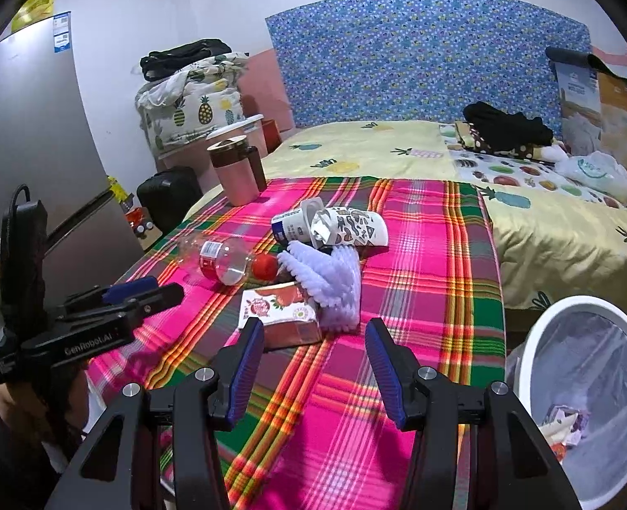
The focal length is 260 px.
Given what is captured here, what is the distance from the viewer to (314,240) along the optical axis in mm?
311

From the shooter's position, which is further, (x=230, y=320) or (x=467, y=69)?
(x=467, y=69)

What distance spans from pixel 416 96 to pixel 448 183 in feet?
3.314

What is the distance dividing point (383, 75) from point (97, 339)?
4.868ft

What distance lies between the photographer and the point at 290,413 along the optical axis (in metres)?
0.172

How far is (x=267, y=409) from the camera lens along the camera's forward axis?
17.8cm

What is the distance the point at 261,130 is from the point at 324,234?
1154mm

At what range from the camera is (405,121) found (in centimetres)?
118.9

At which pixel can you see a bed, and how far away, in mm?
(381, 150), 895 mm

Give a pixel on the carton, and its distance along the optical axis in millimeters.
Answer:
(283, 316), 219 millimeters

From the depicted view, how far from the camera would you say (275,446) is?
0.150m

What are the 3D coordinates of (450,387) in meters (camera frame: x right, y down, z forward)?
(0.044, 0.042, 0.066)

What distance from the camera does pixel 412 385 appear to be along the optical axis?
0.072m

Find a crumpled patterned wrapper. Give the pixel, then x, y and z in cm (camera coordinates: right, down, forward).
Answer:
[351,230], at (4.4, -2.8, 29.1)

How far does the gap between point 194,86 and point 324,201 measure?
0.900 metres

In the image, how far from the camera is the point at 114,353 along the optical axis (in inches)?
9.52

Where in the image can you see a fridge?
(34, 150)

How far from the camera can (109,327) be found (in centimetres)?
10.7

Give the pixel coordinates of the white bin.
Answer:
[584,397]

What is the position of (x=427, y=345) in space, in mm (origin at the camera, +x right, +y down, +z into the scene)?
(100, 78, 198)

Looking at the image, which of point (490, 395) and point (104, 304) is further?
point (104, 304)

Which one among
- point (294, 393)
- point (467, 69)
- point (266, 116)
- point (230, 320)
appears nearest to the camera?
point (294, 393)
